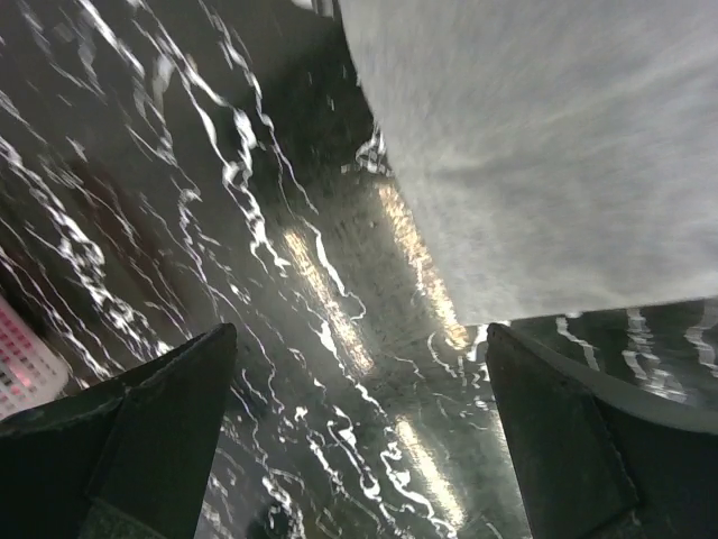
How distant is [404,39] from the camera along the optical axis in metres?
0.208

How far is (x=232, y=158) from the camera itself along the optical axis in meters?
0.294

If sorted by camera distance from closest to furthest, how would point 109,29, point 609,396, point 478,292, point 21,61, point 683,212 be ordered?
point 609,396
point 683,212
point 478,292
point 109,29
point 21,61

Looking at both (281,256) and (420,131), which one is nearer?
(420,131)

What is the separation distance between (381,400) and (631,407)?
0.957 ft

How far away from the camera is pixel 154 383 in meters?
0.092

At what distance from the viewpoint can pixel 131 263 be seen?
15.17 inches

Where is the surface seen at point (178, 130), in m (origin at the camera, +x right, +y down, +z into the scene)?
(-0.126, -0.098, 0.299)

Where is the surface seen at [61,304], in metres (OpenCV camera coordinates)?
(-0.320, 0.032, 0.460)

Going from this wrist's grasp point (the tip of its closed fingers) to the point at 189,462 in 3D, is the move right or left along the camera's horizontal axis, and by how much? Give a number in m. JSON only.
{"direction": "left", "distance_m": 0.042}

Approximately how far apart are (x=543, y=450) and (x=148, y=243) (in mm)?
350

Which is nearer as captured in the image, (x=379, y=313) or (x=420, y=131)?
(x=420, y=131)

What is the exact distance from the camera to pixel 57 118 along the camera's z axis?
1.093 ft

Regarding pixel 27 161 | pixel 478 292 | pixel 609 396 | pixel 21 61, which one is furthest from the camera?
pixel 27 161

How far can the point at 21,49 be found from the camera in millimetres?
314

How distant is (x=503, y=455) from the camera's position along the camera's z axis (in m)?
0.338

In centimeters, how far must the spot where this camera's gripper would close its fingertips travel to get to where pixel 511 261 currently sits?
12.3

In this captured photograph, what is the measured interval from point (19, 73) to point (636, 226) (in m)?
0.424

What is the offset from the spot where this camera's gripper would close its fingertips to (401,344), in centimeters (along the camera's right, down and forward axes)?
(2.9, 3.1, 17.1)

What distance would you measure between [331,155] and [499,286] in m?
0.126

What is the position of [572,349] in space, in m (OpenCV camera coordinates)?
(0.131, 0.047, 0.273)

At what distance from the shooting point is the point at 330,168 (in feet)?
0.893

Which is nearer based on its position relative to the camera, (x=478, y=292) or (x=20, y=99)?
(x=478, y=292)

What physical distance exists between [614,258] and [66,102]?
0.380 m

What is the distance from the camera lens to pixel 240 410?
435mm

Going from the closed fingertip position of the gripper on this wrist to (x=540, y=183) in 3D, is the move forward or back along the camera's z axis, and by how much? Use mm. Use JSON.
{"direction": "forward", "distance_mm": 64}

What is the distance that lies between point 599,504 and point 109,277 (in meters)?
0.434
